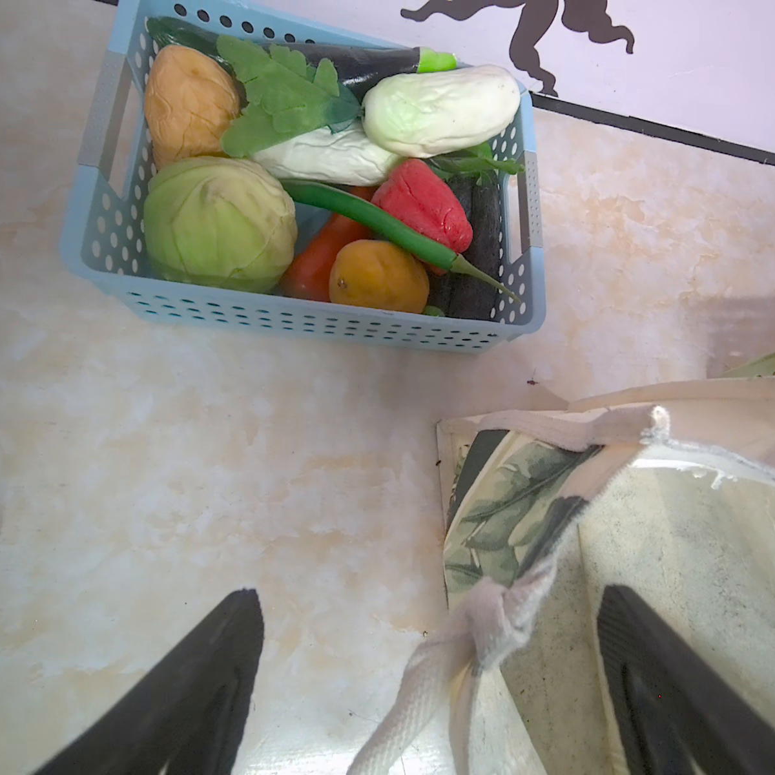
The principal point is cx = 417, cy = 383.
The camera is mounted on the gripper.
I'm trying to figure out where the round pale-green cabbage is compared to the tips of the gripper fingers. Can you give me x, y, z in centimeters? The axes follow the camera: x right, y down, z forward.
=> (-12.3, -13.1, 16.4)
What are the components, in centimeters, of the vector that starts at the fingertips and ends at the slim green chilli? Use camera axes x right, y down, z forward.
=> (-3.4, -14.4, 21.3)
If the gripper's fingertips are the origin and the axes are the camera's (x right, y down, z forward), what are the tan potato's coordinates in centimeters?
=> (-15.7, -21.6, 19.1)
